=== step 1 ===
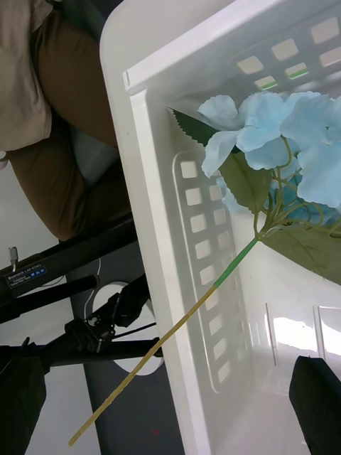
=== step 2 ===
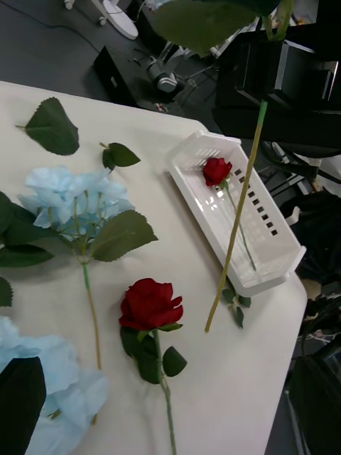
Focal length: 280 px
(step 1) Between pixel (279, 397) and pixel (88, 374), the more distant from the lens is pixel (88, 374).
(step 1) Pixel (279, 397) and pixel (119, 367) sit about 1.697 m from each other.
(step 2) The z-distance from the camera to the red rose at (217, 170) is 0.730 m.
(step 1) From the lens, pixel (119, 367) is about 1.781 m away.
